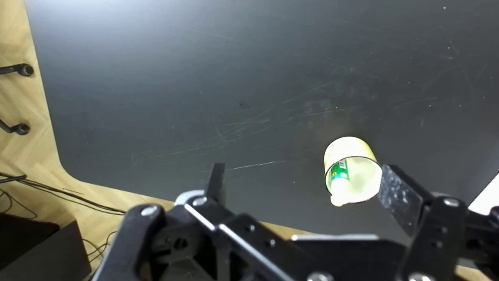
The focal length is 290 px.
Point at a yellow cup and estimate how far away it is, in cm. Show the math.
Pixel: (346, 147)
Edges: (345, 136), (358, 202)
Size in pixels = sqrt((358 - 345)^2 + (202 - 136)^2) = 67 px
Physical size: about 11.8 cm
Depth = focal length * physical size / size in pixels = 290 * 11.8 / 67 = 51.1 cm
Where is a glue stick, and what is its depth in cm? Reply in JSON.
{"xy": [340, 175], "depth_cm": 47.6}
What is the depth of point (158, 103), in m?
0.570
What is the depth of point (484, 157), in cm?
50.8
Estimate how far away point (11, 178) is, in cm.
176.5
